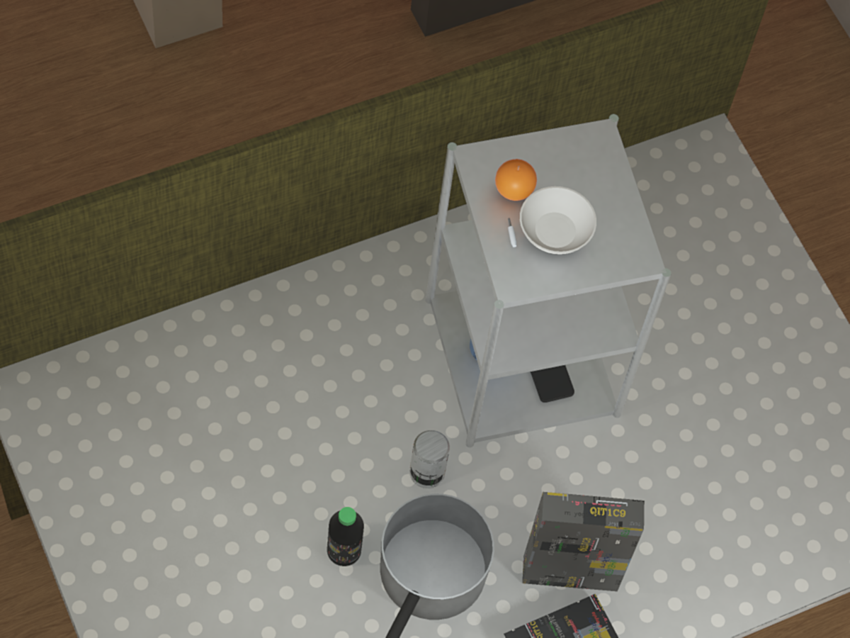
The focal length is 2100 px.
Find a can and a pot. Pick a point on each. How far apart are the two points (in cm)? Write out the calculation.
Can: at (429, 459), depth ≈ 378.7 cm
Pot: at (434, 558), depth ≈ 382.5 cm
Difference in the image plane ≈ 18.3 cm
Depth difference = 382.5 - 378.7 = 3.8 cm
Total distance = √(difference in the image plane² + depth difference²) = √(18.3² + 3.8²) = 18.7 cm
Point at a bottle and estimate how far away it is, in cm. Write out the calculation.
Position in the image: (345, 536)
Edge pixels: (328, 534), (362, 538)
Span in pixels = √((362 - 328)² + (538 - 534)²) = 34 px
Actual span ≈ 6.0 cm
Distance = focal length × actual span / span in pixels = 2100 × 6.0 / 34 = 370.6 cm
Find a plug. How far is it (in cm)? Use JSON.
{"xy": [512, 234], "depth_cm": 350.4}
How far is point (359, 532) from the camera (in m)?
3.709
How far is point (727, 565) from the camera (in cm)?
386.2
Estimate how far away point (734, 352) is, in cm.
406.9
